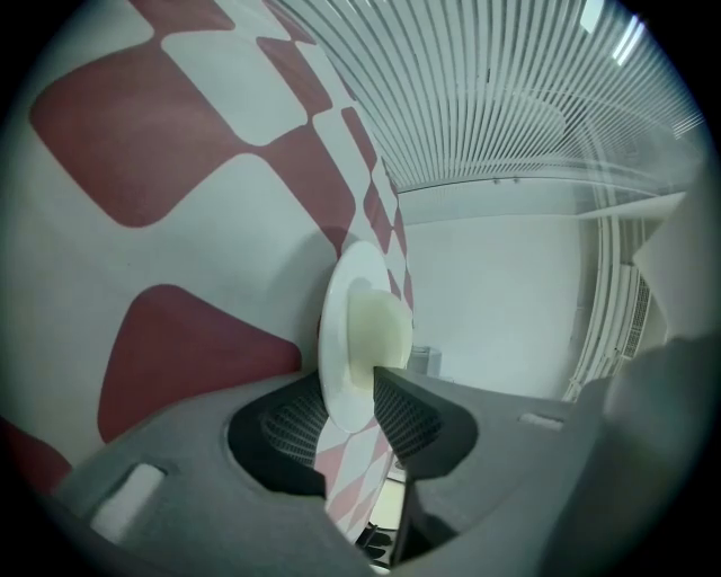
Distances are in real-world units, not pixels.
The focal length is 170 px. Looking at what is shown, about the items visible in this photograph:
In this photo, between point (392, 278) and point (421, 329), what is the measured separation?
2.301 m

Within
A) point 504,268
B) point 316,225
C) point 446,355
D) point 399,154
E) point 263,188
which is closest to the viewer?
point 263,188

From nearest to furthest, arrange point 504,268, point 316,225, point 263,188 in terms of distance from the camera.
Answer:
point 263,188, point 316,225, point 504,268

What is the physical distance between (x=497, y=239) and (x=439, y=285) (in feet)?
2.848

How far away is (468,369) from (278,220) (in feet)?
9.176

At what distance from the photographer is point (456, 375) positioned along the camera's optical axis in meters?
2.143

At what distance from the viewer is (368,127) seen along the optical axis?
0.656ft

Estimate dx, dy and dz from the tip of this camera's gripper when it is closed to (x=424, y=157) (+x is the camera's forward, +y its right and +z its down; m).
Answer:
(0.365, 0.211, -0.493)

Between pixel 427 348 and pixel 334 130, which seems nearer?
pixel 334 130

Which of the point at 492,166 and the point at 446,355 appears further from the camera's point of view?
the point at 446,355

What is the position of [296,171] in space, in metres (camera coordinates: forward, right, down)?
(0.091, -0.039, -0.072)

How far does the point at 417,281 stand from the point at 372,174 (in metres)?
2.106

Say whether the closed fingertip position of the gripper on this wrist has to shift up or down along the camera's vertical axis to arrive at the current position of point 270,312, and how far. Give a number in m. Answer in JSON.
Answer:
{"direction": "up", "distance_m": 0.041}

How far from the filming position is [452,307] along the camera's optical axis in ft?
6.607

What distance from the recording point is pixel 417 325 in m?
2.319

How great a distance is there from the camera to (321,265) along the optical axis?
111mm

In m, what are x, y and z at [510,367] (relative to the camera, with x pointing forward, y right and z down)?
(1.734, 2.060, 1.108)

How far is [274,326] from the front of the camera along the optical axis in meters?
0.078

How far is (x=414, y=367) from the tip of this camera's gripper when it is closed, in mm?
2760

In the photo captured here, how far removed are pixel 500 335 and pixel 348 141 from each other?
253.8 centimetres

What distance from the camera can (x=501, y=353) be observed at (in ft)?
5.835

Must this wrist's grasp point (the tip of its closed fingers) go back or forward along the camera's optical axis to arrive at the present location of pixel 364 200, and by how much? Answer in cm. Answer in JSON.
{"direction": "forward", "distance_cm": 6.5}

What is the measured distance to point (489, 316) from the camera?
1793 millimetres

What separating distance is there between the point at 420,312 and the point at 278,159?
94.11 inches

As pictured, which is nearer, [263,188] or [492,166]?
[263,188]

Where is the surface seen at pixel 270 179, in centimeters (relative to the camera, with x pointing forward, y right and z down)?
(7.6, -4.7, -5.7)

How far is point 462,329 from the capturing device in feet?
6.574
